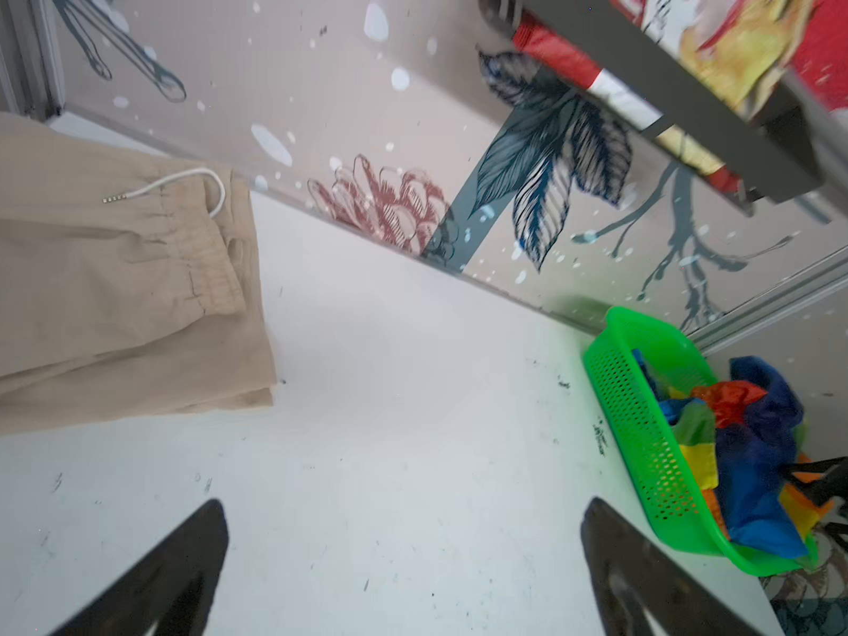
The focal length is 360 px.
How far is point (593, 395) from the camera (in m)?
0.626
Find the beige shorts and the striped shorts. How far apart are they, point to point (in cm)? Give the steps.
Beige shorts: pixel (60, 286), depth ~ 28.6 cm
Striped shorts: pixel (744, 440), depth ~ 50.0 cm
Gap across the image ~ 77.6 cm
Depth gap = 50.0 - 28.6 = 21.4 cm
Straight-line distance = sqrt(gap across the image**2 + depth gap**2) = sqrt(77.6**2 + 21.4**2) = 80.5 cm
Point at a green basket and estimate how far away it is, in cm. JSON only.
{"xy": [627, 396], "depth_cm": 56.2}
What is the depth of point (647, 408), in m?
0.528
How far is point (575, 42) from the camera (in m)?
0.284
